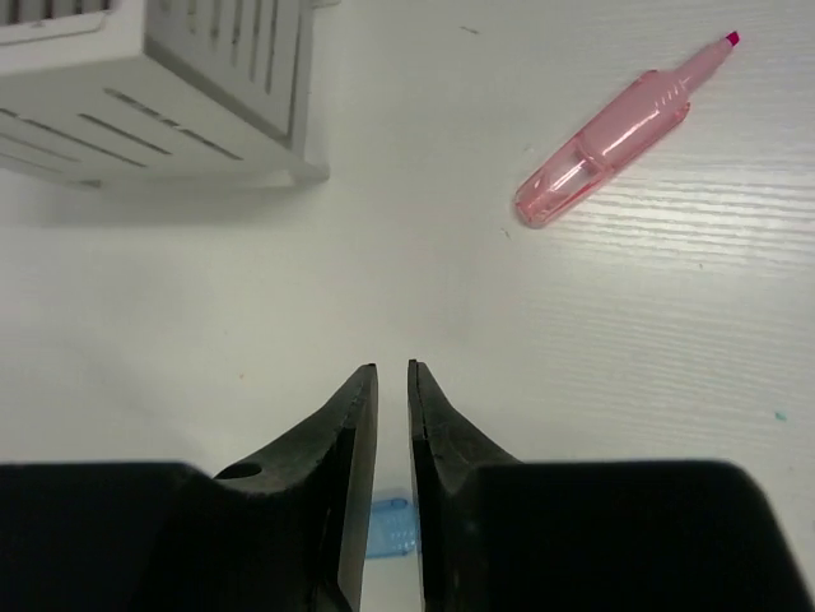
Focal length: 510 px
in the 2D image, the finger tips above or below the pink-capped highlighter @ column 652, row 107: Below.
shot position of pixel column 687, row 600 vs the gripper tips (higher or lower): Lower.
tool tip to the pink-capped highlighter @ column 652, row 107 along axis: 0.125 m.
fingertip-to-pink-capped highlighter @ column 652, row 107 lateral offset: 0.112 m to the right.
